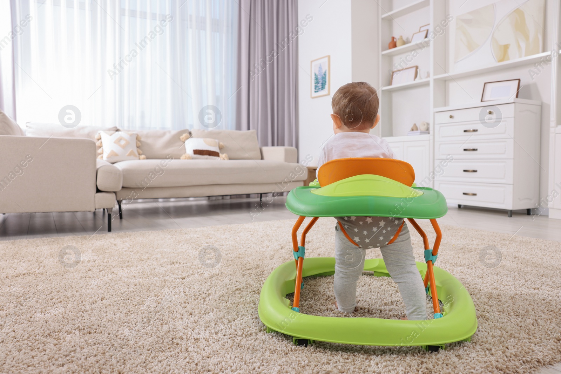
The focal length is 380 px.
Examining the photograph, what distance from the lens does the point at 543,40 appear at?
301cm

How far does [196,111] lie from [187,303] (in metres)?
3.59

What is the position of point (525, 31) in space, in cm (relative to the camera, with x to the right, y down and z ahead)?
(197, -125, 310)

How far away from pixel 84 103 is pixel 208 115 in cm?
131

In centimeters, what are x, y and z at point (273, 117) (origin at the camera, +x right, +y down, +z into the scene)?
(-9, -90, 495)

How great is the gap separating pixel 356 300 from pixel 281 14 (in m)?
4.55

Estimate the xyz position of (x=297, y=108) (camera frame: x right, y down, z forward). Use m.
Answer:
(0.22, -1.04, 5.09)

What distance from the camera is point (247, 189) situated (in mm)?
3381

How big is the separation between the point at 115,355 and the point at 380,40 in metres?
4.37

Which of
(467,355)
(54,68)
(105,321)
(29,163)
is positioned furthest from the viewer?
(54,68)

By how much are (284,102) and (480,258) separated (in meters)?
3.71

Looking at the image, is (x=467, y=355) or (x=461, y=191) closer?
(x=467, y=355)

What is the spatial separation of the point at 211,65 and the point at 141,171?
7.05 feet

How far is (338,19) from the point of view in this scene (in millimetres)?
4391

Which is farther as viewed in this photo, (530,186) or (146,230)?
(530,186)

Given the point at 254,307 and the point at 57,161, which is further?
the point at 57,161

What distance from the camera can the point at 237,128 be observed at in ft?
15.5

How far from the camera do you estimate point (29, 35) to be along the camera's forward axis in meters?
3.67

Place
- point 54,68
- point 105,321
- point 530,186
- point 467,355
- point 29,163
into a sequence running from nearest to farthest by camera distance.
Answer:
point 467,355, point 105,321, point 29,163, point 530,186, point 54,68

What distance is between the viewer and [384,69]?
4.38m

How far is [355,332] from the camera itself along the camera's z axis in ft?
2.75

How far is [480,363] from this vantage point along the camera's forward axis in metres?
0.80

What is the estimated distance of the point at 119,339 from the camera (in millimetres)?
918
